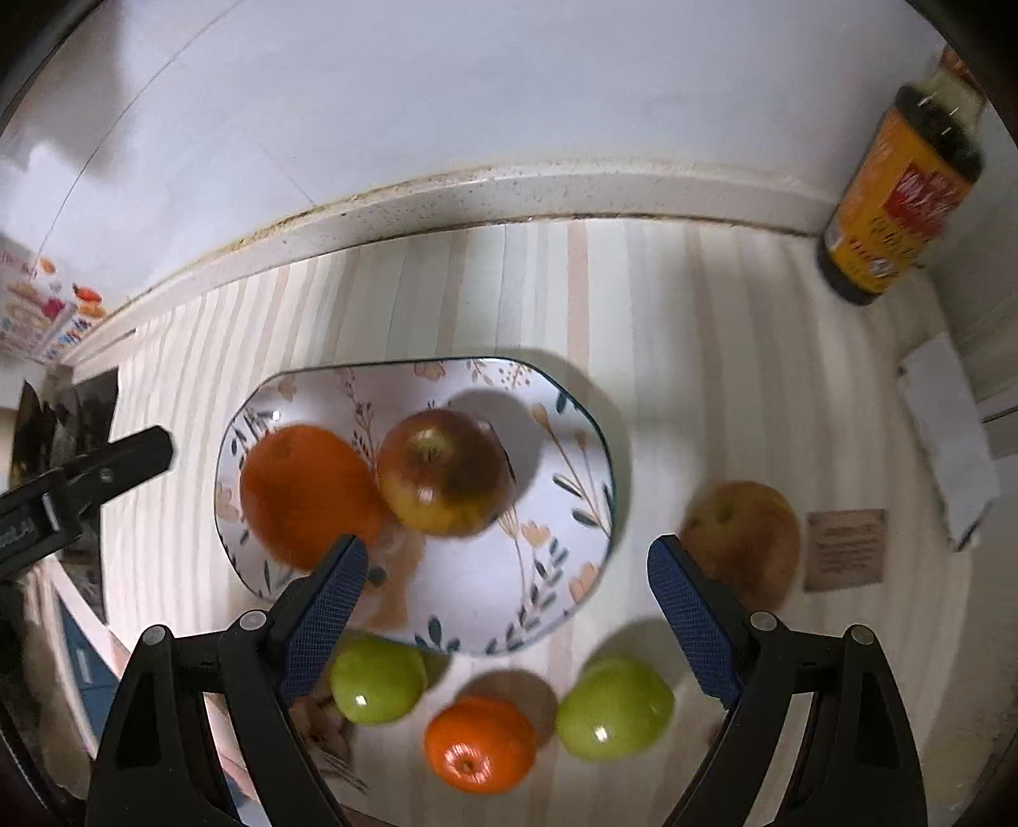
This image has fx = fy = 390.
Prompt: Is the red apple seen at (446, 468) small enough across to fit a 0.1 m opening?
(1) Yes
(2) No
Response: 1

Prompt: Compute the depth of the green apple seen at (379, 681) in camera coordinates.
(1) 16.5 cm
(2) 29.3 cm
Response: 1

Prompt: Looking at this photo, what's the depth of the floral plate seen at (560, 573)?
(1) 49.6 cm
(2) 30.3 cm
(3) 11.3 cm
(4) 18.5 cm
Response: 4

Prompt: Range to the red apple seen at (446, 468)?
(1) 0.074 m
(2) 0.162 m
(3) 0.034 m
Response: 2

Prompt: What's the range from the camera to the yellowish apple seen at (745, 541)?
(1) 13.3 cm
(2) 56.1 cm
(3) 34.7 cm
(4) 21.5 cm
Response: 1

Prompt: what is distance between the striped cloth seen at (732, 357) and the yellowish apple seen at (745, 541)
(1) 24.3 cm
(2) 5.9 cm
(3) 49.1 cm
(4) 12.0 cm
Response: 4

